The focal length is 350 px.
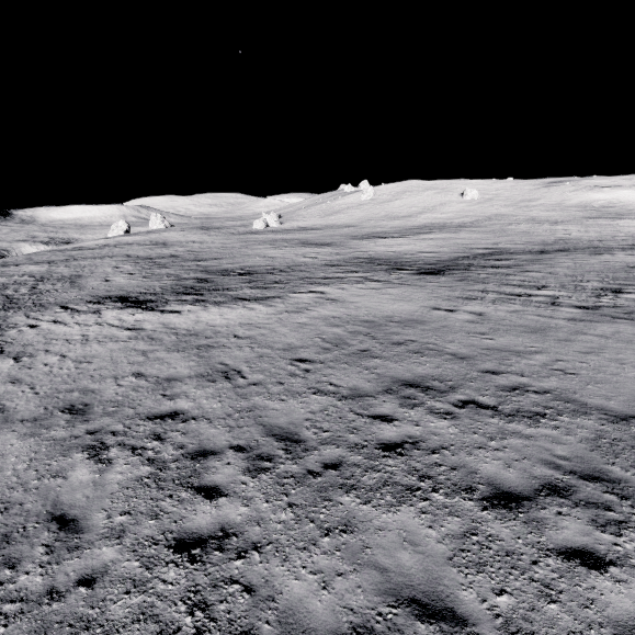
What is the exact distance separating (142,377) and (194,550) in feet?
22.8

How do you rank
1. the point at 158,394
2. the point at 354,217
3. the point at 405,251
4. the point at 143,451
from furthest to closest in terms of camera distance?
the point at 354,217
the point at 405,251
the point at 158,394
the point at 143,451

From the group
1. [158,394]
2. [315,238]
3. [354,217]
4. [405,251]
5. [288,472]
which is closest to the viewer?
[288,472]

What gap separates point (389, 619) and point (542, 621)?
1799 millimetres

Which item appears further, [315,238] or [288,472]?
[315,238]

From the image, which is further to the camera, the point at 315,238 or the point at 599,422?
the point at 315,238

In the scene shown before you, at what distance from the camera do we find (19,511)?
20.0 feet

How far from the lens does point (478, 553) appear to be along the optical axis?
5.12 metres

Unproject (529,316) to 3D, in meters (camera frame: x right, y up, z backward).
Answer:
(8.93, 0.06, -15.06)

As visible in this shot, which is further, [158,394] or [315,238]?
[315,238]

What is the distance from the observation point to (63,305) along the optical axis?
2070 centimetres

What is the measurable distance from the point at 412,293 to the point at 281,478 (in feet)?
49.5

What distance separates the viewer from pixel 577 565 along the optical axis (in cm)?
492

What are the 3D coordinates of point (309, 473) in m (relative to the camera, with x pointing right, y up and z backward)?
(-0.16, -2.98, -6.75)

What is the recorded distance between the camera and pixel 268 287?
22.9 metres

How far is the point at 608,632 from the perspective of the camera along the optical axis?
4.17m

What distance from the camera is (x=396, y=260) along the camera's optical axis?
31.3 metres

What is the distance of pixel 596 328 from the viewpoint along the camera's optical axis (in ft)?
43.9

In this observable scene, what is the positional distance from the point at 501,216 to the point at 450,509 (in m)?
62.9

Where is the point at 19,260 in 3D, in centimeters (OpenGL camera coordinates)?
(-3766, 723, -4327)

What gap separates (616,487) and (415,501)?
3.49 meters

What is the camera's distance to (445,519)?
5.68 metres

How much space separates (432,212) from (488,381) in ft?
215
